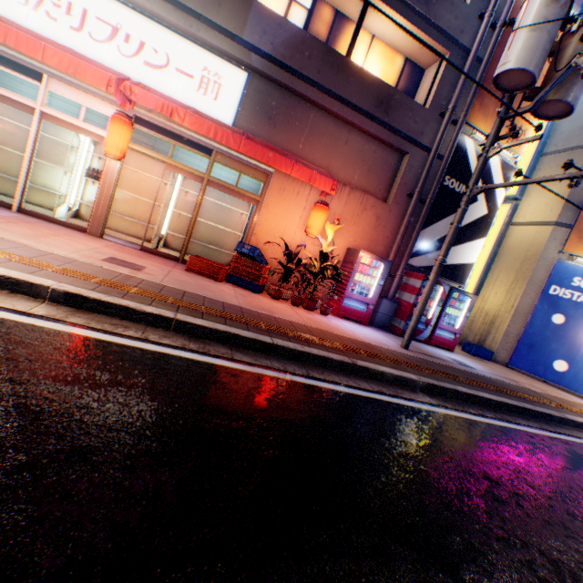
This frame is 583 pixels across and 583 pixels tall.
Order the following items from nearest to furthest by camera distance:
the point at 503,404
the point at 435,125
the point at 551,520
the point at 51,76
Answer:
the point at 551,520, the point at 503,404, the point at 51,76, the point at 435,125

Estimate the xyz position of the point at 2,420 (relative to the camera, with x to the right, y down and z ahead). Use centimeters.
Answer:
(-170, 76, 171)

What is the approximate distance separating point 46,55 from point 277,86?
4997mm

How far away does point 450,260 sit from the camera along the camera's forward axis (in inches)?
392

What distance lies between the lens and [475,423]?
4.55 meters

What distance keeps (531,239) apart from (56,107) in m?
16.8

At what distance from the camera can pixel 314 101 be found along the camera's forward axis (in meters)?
7.96

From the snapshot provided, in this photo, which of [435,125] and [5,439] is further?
[435,125]

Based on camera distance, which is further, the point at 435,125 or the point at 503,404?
the point at 435,125

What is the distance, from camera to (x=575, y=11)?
30.8ft

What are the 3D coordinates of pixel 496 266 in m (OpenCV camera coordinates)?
(8.88, -1.09, 12.66)

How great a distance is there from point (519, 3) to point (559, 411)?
11.5 m

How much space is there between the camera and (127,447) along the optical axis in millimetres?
1831

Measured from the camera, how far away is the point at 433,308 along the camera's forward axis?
30.8 ft

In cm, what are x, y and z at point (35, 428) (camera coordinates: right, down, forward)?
(-152, 82, 173)

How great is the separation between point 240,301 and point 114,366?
11.4ft

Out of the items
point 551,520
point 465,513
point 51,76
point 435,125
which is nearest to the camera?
point 465,513

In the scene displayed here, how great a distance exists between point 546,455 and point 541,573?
9.86 ft

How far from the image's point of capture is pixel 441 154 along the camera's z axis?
924 centimetres

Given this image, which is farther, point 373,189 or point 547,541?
point 373,189

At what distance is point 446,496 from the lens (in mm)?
2504

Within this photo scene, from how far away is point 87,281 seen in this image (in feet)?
12.8

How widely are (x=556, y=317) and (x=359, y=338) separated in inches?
357
